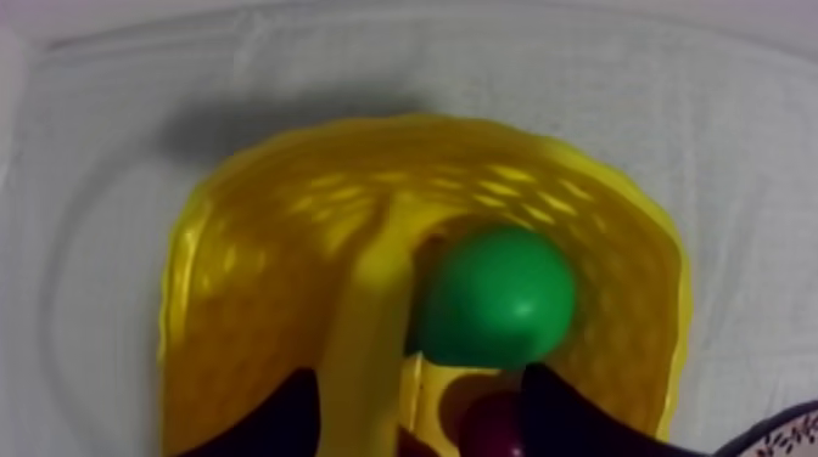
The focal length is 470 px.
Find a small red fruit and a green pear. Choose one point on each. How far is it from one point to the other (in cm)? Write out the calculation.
Small red fruit: at (493, 428), depth ≈ 21.8 cm
Green pear: at (499, 298), depth ≈ 20.4 cm
Difference in the image plane ≈ 6.9 cm
Depth difference = 21.8 − 20.4 = 1.4 cm
Distance = √(difference in the image plane² + depth difference²) = √(6.9² + 1.4²) = 7.0 cm
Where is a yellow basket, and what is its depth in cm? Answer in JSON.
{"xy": [244, 268], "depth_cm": 20.4}
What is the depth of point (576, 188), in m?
0.184
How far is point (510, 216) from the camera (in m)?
0.220
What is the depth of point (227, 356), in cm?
20.0
